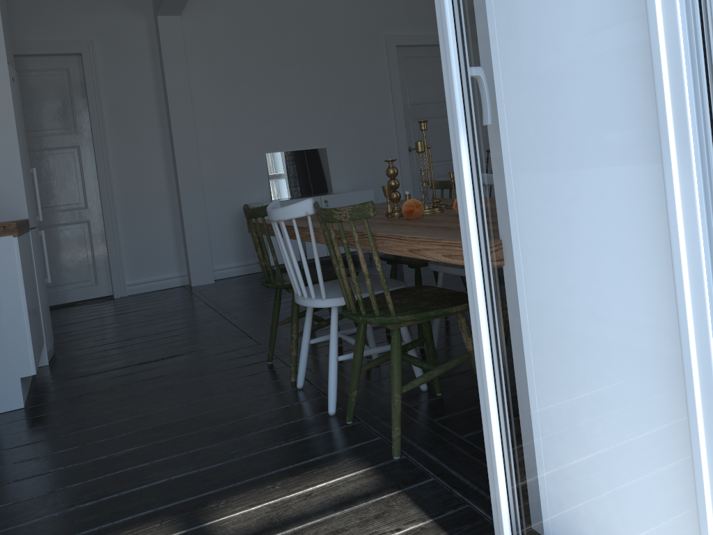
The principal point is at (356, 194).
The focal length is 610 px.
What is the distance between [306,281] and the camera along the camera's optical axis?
2855 mm

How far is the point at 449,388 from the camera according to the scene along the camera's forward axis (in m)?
2.50

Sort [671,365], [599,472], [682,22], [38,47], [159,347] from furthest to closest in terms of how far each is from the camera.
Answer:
[671,365], [599,472], [38,47], [159,347], [682,22]

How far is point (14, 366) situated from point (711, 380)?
9.82 ft

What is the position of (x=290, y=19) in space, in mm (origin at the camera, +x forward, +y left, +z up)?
(6687, 725, 1910)

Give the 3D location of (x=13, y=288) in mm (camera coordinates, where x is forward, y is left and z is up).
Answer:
(2894, 1619, -445)

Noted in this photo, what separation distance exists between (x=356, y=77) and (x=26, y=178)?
4.04 metres

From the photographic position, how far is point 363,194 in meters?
6.39

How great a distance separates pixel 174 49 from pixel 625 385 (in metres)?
13.1

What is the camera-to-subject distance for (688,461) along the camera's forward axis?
1374cm

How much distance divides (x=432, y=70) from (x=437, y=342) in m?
4.90

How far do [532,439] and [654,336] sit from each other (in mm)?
4043

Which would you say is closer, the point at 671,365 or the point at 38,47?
the point at 38,47

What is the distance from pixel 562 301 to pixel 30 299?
13.7 metres

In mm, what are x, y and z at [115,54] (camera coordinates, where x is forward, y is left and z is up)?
(5944, 2332, 1354)

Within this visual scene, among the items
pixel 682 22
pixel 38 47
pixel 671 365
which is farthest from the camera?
pixel 671 365

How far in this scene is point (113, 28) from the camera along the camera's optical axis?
234 inches

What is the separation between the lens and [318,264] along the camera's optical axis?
2.38m

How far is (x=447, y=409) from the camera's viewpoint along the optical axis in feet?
7.52

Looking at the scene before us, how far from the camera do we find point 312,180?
22.0ft

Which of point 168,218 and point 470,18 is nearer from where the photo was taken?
point 168,218

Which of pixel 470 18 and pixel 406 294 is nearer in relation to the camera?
pixel 406 294

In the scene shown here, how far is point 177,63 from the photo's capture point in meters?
5.99
